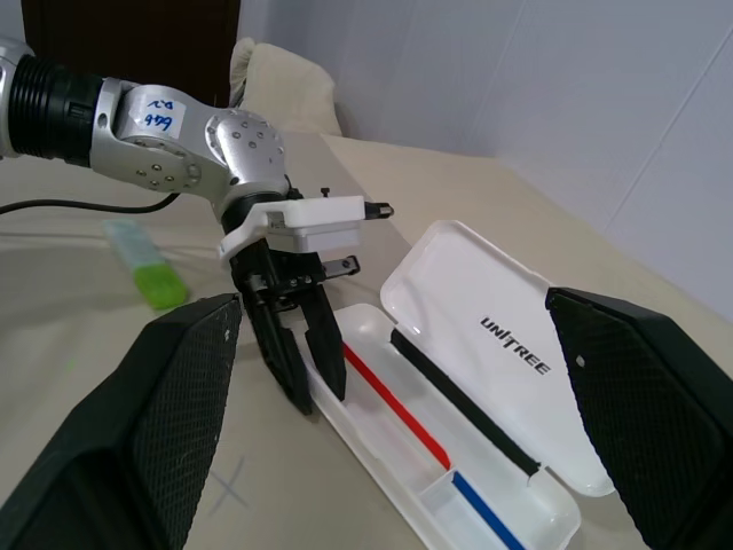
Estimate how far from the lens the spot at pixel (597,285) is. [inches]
21.3 in
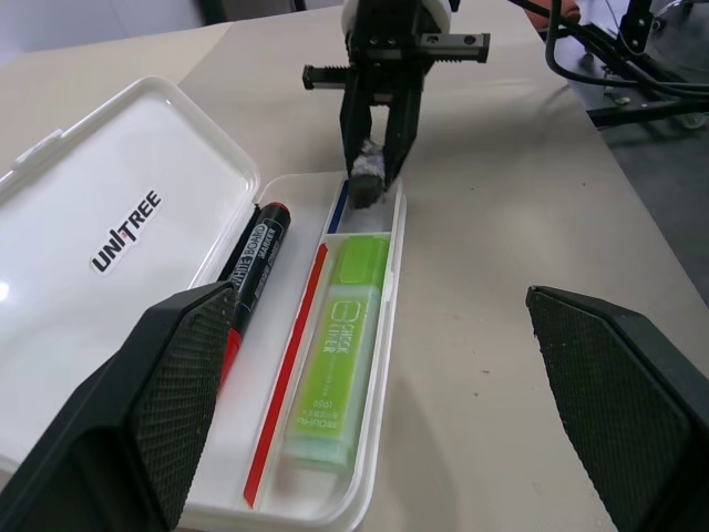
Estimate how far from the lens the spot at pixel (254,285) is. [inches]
8.2 in
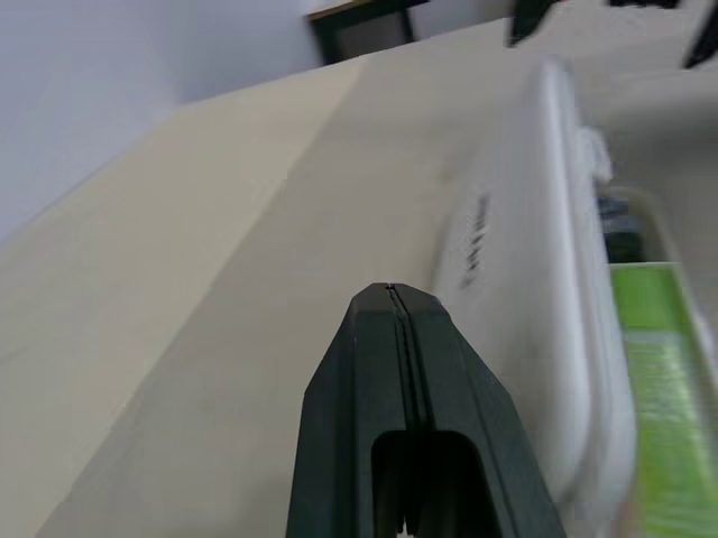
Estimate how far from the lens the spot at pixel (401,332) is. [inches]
2.9 in
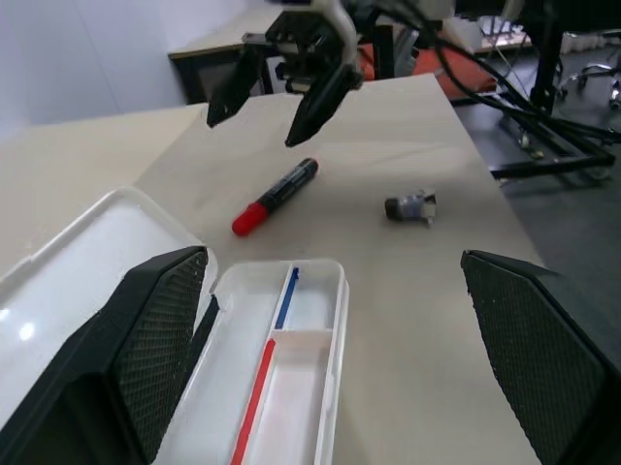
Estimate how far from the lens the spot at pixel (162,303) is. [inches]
2.8 in
